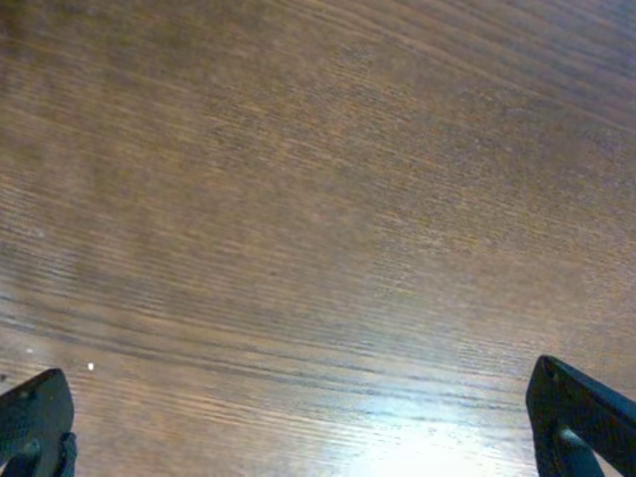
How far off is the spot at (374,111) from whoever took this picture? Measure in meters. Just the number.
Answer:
0.198
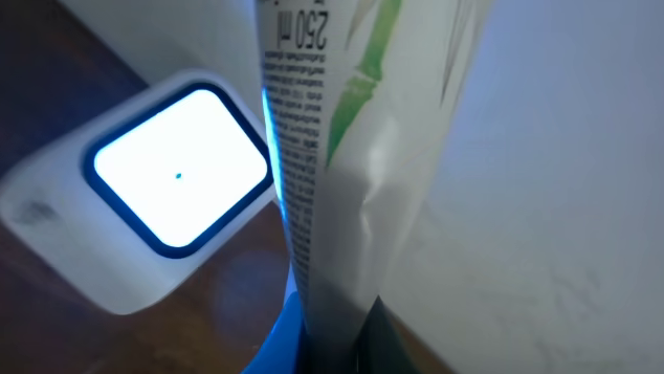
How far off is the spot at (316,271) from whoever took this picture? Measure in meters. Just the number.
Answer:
0.069
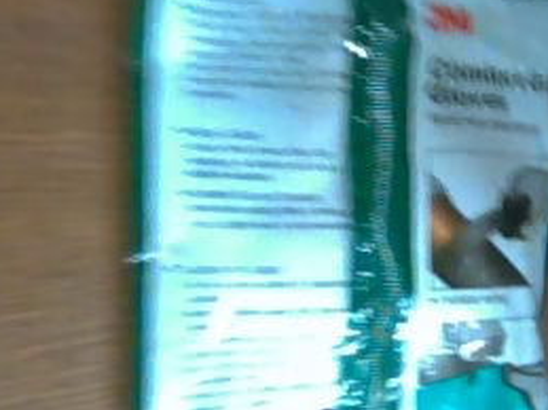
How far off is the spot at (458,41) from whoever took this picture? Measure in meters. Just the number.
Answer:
0.212
